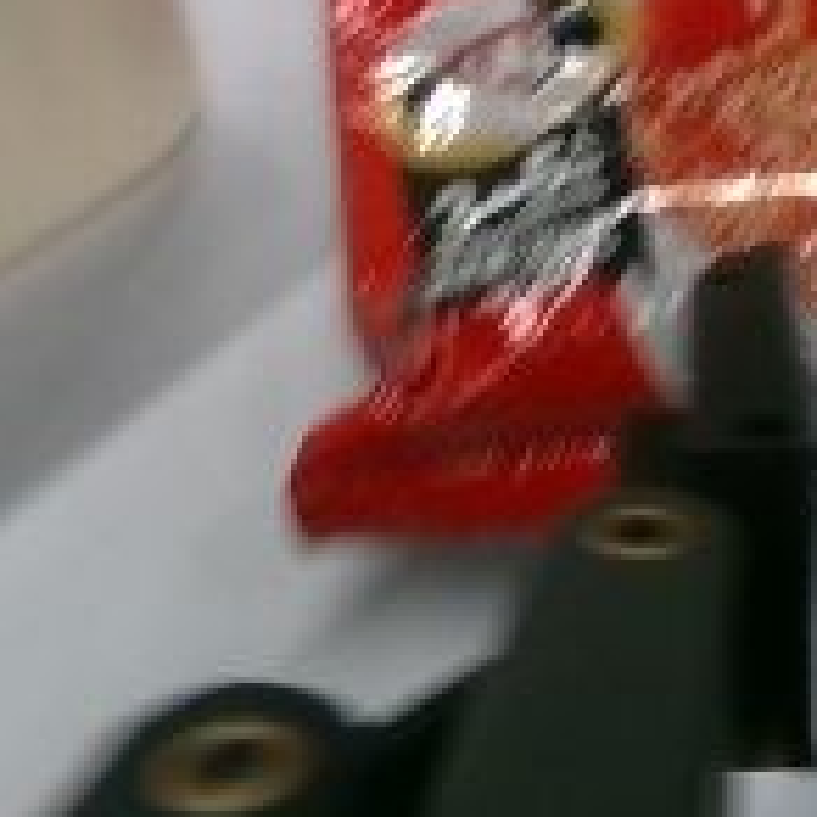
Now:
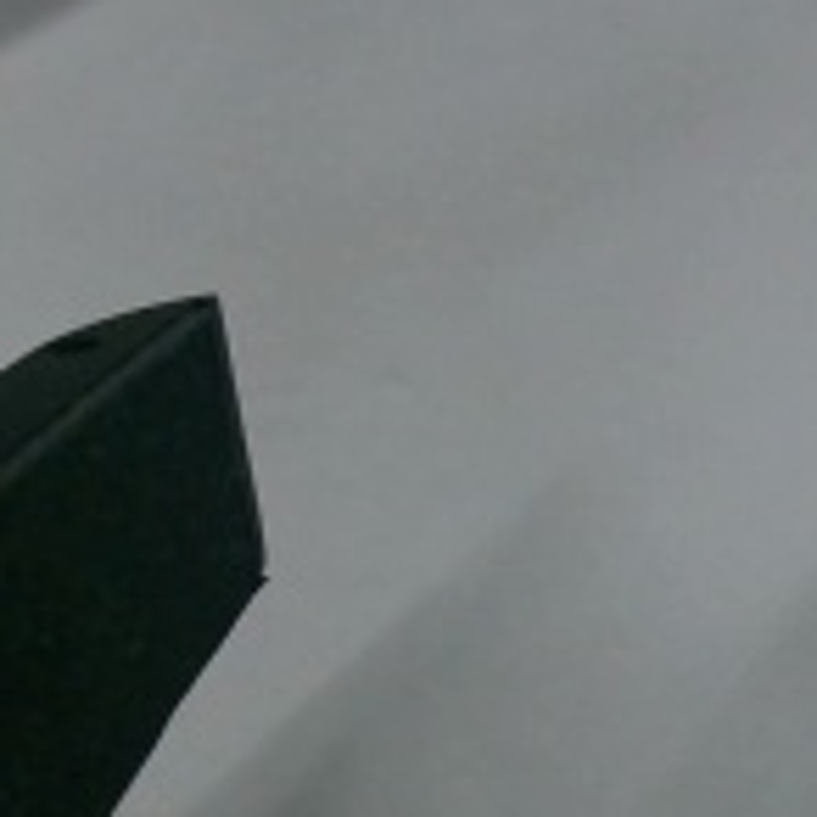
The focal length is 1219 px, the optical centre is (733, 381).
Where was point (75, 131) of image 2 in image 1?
[28, 638]
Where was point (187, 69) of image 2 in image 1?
[136, 557]
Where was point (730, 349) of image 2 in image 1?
hidden
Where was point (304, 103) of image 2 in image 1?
[253, 582]
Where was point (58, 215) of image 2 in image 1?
[17, 737]
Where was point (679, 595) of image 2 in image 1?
out of view
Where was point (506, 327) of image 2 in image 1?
hidden
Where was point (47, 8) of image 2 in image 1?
out of view
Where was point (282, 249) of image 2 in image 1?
hidden
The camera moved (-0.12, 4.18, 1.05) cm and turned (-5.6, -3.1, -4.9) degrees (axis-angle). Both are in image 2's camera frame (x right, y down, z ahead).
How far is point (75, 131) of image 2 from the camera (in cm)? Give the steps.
Match in image 1: (28, 638)
Lens distortion: small
Without the rotation = (28, 638) rotated by (5.6, 3.1, 4.9) degrees = (108, 455)
Shift in y = 455 - 131 = 324 px
Pixels from centre = 455 - 381 = 74 px
Depth = (focal length × move down - pixels from centre × move ahead) / shift = (1219 × 4.18 - 74 × 1.05) / 324 = (5095.42 - 77.7) / 324 = 5017.72 / 324 = 15.5 cm
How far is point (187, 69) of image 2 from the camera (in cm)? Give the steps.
Match in image 1: (136, 557)
Lens distortion: small
Without the rotation = (136, 557) rotated by (5.6, 3.1, 4.9) degrees = (212, 387)
Shift in y = 387 - 69 = 318 px
Pixels from centre = 387 - 381 = 6 px
Depth = (focal length × move down - pixels from centre × move ahead) / shift = (1219 × 4.18 - 6 × 1.05) / 318 = (5095.42 - 6.3) / 318 = 5089.12 / 318 = 16.0 cm
